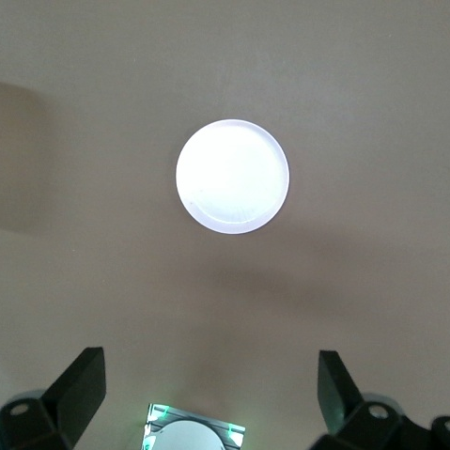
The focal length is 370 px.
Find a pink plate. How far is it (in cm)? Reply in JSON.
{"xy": [232, 175], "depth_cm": 60.7}
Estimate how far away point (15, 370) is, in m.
0.740
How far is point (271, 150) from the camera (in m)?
0.587
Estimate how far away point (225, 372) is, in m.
0.691
